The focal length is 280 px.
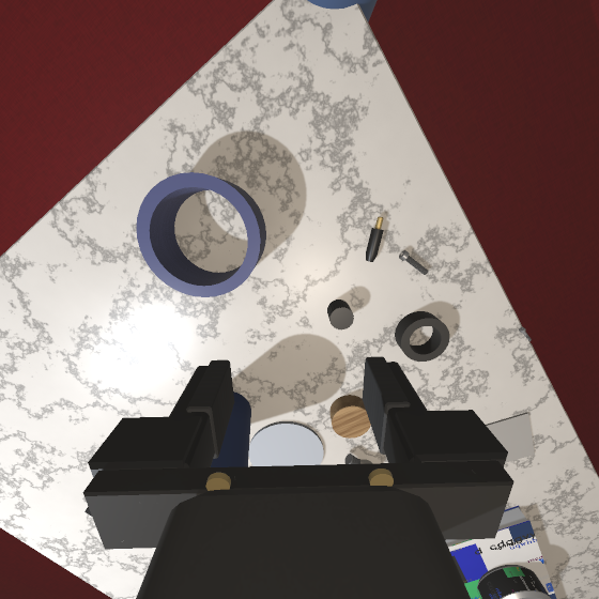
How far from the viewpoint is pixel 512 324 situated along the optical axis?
0.301 metres

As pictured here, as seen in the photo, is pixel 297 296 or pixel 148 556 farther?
pixel 148 556

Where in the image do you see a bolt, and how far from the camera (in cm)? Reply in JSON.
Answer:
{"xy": [413, 262], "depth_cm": 27.1}

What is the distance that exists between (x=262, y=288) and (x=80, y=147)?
36.00 inches

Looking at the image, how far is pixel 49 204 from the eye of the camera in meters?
0.874

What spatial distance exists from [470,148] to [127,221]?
95.5 centimetres

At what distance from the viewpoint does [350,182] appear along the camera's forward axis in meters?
0.254

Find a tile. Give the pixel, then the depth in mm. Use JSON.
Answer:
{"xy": [515, 435], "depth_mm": 347}

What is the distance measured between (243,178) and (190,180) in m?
0.057

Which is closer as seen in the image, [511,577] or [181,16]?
[511,577]

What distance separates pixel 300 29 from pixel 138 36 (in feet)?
2.716

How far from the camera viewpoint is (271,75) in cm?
22.8

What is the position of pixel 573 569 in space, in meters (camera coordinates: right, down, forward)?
(0.422, 0.415, 0.435)

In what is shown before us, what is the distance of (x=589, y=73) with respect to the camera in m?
0.781

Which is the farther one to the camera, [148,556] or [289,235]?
[148,556]

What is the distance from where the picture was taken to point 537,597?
0.365 m

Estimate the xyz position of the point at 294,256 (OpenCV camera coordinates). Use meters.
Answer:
(-0.005, -0.042, 0.275)

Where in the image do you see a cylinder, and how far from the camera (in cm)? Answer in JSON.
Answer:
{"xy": [349, 416], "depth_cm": 31.2}

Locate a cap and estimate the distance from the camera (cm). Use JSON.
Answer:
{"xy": [340, 315], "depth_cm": 26.9}

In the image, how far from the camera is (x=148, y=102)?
31.11 inches

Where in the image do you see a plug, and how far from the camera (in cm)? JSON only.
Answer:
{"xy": [374, 241], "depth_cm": 26.0}

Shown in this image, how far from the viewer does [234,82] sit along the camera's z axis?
22.9 centimetres

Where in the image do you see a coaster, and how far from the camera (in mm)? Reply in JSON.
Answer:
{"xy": [286, 445], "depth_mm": 345}
